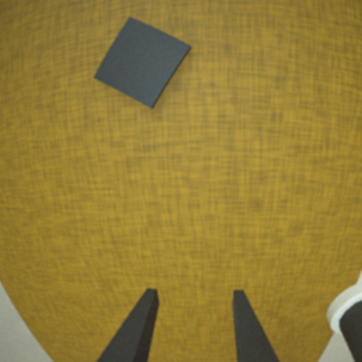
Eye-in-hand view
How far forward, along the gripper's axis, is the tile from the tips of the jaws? About 3.2 inches.
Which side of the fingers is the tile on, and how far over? 1.8 inches to the left.
